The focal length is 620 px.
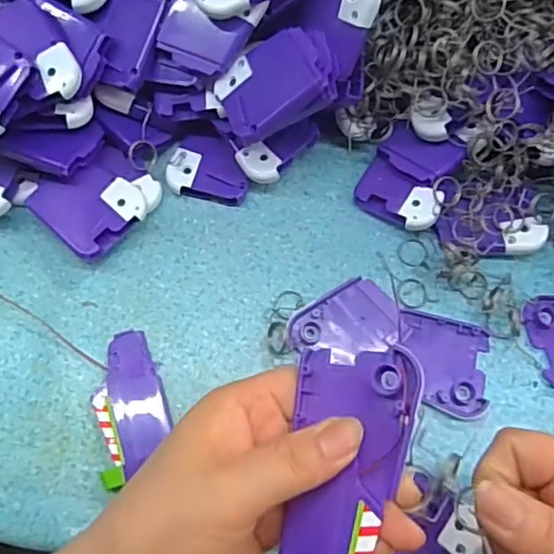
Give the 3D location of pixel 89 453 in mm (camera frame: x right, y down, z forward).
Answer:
(-102, 95, 341)

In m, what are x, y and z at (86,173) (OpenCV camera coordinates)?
(-0.115, -0.063, 0.366)

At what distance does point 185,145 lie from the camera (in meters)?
0.390

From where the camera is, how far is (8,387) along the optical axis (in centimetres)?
35.0

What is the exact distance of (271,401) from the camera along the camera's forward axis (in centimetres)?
26.3

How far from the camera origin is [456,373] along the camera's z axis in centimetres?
35.6

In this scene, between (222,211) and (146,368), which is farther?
(222,211)

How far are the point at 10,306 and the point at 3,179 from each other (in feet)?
0.249

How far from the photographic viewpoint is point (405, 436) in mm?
248

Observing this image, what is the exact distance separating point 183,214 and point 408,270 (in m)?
0.144

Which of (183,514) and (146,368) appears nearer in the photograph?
(183,514)

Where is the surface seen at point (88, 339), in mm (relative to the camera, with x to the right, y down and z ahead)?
(-109, 35, 360)

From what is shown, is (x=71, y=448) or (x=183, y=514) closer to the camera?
(x=183, y=514)

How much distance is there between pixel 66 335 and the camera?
1.180ft

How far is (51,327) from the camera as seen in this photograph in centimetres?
36.0

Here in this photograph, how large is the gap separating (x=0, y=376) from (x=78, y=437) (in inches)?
2.30

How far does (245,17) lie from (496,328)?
0.232 metres

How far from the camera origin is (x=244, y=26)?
338 millimetres

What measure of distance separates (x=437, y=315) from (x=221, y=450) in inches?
6.84

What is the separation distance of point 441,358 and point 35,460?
0.758 ft

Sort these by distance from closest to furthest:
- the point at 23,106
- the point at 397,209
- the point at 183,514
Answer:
the point at 183,514 → the point at 23,106 → the point at 397,209

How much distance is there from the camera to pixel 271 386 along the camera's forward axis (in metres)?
0.267

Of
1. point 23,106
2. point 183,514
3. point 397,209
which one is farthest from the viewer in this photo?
point 397,209
